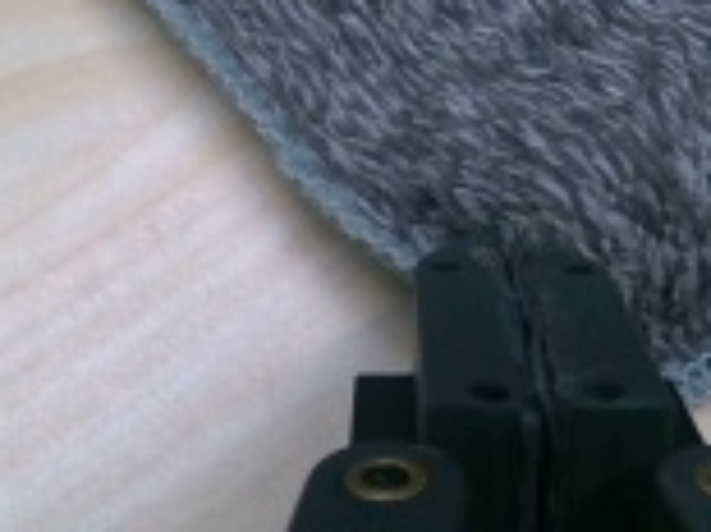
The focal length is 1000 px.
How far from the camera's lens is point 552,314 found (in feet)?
0.28

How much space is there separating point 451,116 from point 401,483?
0.05 metres

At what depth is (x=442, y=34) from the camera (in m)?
0.12

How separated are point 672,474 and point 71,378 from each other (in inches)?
2.86

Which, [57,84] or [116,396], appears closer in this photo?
[116,396]

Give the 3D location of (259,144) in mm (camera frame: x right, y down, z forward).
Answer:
(-11, -15, 122)

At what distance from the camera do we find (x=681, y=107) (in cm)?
11.0

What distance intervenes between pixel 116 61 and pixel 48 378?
4.6 centimetres

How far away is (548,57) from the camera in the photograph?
0.380ft

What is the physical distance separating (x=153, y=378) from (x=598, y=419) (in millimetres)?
60

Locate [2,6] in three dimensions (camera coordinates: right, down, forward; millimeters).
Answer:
(-50, -37, 145)

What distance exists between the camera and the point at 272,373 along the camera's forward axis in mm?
117

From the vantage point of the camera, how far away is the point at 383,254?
4.15 inches

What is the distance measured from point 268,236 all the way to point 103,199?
22 mm

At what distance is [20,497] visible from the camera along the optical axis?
0.11 m

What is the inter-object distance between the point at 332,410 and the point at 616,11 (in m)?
0.06

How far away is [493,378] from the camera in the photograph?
7.9 cm

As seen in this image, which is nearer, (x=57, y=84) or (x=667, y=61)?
(x=667, y=61)

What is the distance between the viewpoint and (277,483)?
0.11 meters

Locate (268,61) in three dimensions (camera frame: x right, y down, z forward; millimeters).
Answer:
(-10, -24, 119)
